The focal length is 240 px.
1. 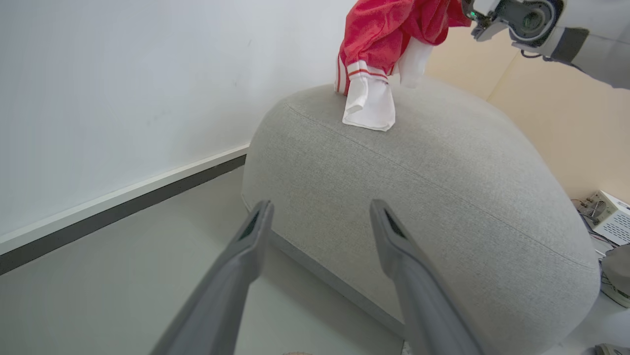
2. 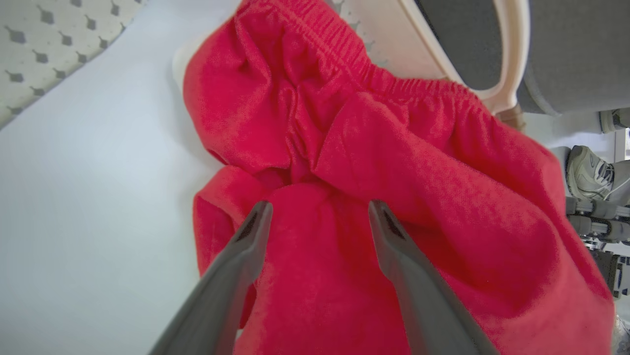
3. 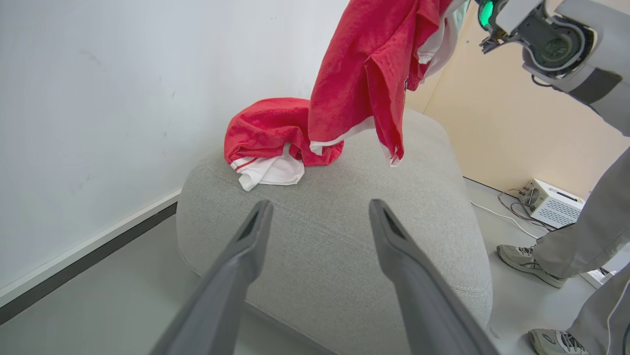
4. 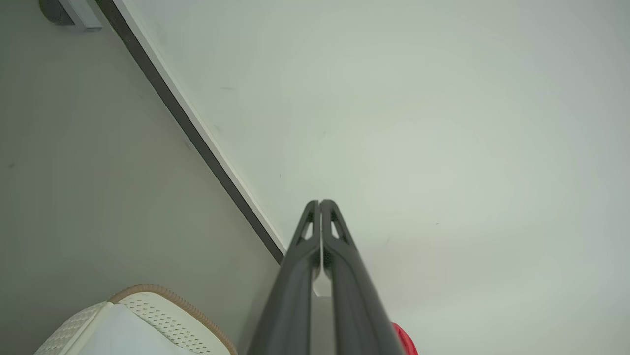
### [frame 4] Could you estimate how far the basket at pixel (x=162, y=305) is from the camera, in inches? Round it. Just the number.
15

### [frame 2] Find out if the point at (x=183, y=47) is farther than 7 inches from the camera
No

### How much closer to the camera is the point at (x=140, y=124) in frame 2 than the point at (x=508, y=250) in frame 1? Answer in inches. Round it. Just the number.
6

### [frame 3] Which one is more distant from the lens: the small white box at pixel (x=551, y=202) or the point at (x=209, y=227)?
small white box at pixel (x=551, y=202)

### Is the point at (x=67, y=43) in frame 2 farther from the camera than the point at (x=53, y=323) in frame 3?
No

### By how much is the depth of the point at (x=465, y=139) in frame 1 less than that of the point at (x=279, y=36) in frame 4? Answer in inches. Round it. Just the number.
6

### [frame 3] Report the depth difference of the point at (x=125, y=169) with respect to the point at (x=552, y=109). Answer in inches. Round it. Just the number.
-27

